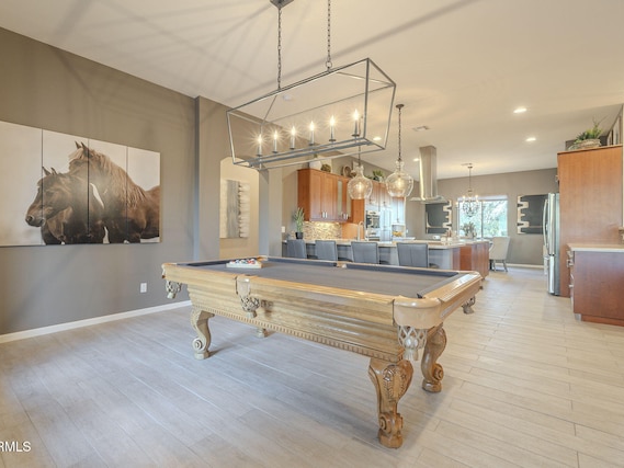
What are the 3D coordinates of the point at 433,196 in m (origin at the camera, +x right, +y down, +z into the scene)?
(2.66, -0.82, 6.71)

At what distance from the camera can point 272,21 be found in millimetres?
2852

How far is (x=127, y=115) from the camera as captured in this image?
3.78 meters

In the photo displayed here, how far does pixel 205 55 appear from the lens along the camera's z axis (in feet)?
11.1

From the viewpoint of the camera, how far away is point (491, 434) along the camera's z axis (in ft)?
5.49

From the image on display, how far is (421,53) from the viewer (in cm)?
339

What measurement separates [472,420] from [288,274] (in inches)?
58.2

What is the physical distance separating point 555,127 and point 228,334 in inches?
266

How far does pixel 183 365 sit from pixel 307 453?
140cm

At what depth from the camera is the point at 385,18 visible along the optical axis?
9.24 feet

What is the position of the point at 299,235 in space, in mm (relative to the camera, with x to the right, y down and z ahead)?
(-257, 22, 6034)

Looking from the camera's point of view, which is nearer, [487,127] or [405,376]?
[405,376]

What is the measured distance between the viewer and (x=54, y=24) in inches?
111

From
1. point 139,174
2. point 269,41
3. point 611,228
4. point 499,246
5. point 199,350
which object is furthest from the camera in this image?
point 499,246

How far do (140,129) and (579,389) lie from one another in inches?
202

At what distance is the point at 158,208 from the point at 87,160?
0.97 meters

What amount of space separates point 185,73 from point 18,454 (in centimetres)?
392

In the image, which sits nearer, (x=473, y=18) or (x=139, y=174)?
(x=473, y=18)

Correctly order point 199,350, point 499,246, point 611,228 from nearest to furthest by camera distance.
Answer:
point 199,350 → point 611,228 → point 499,246

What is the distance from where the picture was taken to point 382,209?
9.08 metres

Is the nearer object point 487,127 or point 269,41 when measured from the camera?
point 269,41

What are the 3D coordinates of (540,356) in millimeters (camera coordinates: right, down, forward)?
(2025, 1095, 2747)

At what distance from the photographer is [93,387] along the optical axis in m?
2.07
